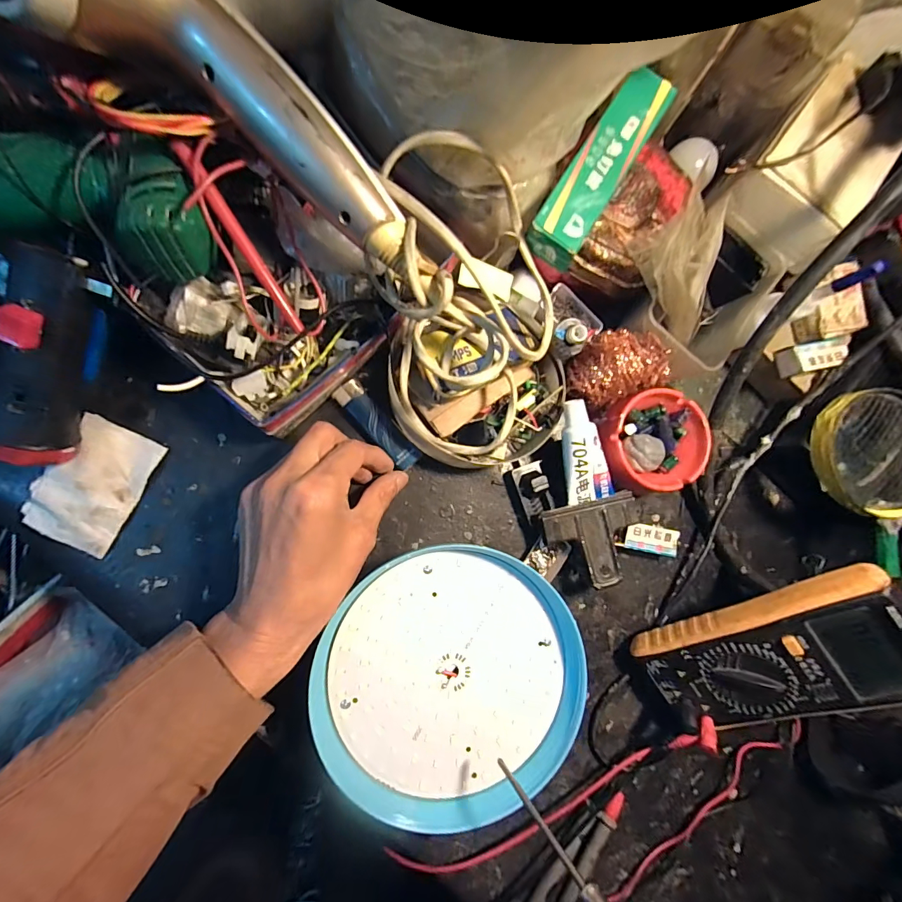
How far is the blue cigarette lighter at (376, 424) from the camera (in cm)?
31.6
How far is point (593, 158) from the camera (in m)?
0.267
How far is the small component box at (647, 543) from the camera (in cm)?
34.0
